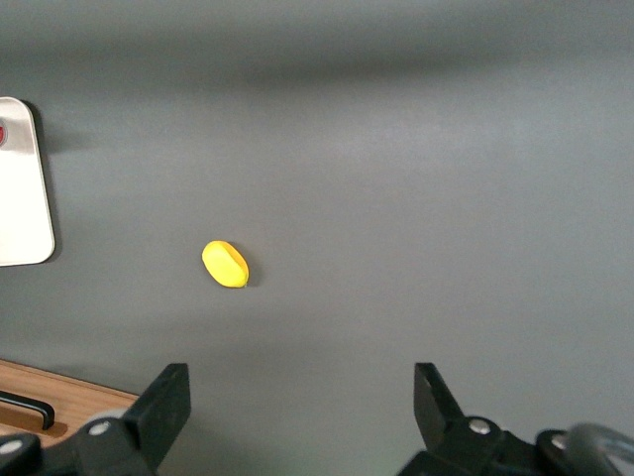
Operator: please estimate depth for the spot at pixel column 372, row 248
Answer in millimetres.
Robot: Looks like 608 millimetres.
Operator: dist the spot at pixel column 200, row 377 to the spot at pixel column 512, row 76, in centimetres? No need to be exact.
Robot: roughly 66 centimetres
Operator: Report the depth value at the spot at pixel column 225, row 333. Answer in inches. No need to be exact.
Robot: I'd say 25 inches.
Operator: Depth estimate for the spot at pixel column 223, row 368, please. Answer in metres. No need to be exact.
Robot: The depth is 0.64 metres.
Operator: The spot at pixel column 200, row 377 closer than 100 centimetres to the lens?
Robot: yes
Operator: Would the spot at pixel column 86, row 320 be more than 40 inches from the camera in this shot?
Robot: no
